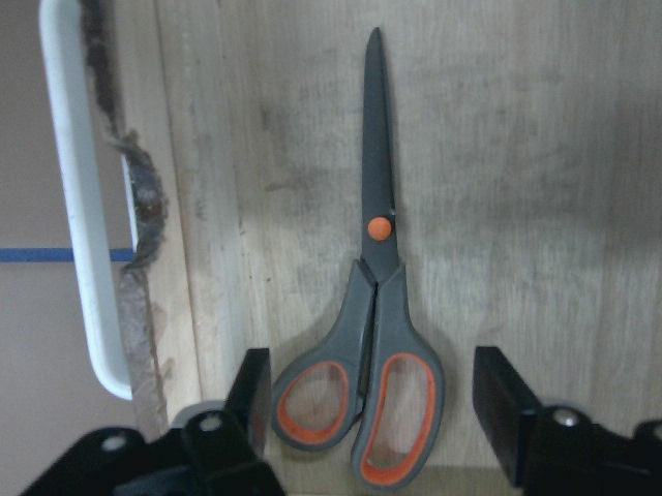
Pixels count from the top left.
The surface at (444, 370) appears at a camera distance of 0.225 m.
Depth-wise, of the surface at (495, 351) and the surface at (548, 342), the nearer is the surface at (495, 351).
When the surface at (131, 168) and the surface at (317, 188) are compared by camera distance, the farther is the surface at (317, 188).
Measured point to point, the surface at (424, 166) and the surface at (495, 351) are 0.096 m apart.
In this image, the surface at (424, 166) is behind the surface at (178, 367) by roughly 0.042 m.
